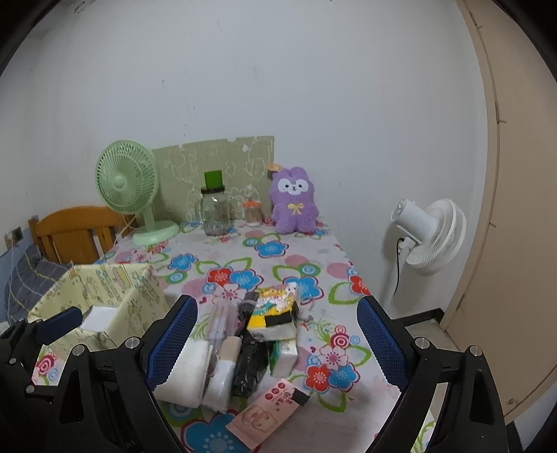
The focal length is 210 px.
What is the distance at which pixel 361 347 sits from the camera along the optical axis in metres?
0.250

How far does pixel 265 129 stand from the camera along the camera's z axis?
24.80 inches

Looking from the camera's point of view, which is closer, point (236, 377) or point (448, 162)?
point (236, 377)

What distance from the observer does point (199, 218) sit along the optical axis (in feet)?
2.438

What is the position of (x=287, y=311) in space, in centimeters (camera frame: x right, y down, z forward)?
(1.1, 7.8, 22.2)

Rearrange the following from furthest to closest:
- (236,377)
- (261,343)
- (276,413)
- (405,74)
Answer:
(405,74) → (261,343) → (236,377) → (276,413)

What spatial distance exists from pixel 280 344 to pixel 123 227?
2.587ft

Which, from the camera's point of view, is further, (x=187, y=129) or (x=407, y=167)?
(x=407, y=167)

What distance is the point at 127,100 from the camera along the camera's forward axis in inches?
20.85

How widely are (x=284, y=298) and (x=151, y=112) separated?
2.491ft

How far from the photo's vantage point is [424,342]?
0.064m

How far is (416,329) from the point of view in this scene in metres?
1.031

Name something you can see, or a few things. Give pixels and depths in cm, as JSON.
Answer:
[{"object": "yellow tissue pack", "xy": [278, 310], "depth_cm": 22.8}, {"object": "white fan", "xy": [428, 237], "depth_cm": 58.3}, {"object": "green-white tissue pack", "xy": [283, 355], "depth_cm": 20.0}, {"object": "pink packet", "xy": [267, 411], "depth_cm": 17.0}, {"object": "folded white towel", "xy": [184, 373], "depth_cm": 18.9}, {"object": "pale yellow fabric box", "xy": [100, 296], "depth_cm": 28.3}]

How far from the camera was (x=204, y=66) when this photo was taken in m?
0.516

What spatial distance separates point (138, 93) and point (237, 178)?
52.5 cm

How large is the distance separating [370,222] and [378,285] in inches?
12.86

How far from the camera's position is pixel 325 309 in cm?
32.7

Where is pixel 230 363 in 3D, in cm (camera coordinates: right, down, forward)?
(-5.2, 14.0, 20.9)
